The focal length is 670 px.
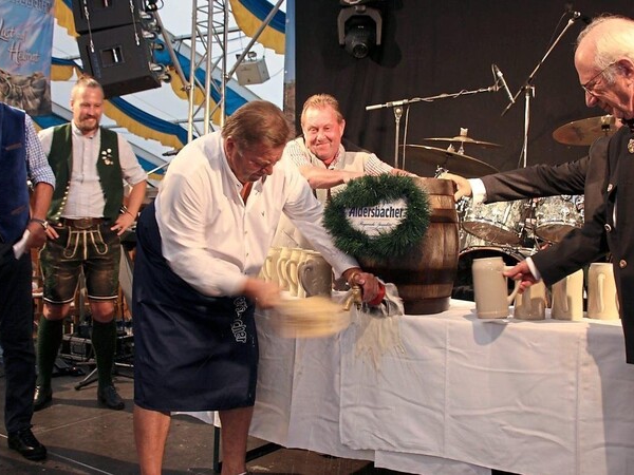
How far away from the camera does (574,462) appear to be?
6.22 feet

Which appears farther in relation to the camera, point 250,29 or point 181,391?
point 250,29

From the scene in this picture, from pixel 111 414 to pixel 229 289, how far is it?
2267 millimetres

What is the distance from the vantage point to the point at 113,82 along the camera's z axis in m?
5.55

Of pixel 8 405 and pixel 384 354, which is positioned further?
pixel 8 405

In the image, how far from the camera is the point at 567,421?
1909 millimetres

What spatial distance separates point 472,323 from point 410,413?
365 mm

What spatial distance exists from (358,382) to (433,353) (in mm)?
294

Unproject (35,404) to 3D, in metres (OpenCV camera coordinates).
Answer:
(-1.67, 1.00, 4.01)

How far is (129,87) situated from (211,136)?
3.67 meters

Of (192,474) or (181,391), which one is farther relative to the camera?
(192,474)

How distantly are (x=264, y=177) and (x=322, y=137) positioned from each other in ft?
2.97

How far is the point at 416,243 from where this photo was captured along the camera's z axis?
7.00ft

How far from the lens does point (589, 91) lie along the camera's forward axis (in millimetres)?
1771

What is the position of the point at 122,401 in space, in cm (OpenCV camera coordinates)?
(-120, 101, 414)

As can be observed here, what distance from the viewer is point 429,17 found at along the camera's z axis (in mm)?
5174

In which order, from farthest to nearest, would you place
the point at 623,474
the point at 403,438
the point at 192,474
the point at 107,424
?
the point at 107,424 → the point at 192,474 → the point at 403,438 → the point at 623,474

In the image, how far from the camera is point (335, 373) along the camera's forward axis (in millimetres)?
2319

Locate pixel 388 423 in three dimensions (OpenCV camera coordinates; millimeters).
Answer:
(235, 614, 2197)

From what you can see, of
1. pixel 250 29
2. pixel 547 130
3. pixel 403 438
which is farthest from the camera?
pixel 250 29

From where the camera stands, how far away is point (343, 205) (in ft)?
7.29

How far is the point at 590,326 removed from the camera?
75.4 inches

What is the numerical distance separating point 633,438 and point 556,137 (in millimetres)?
2631
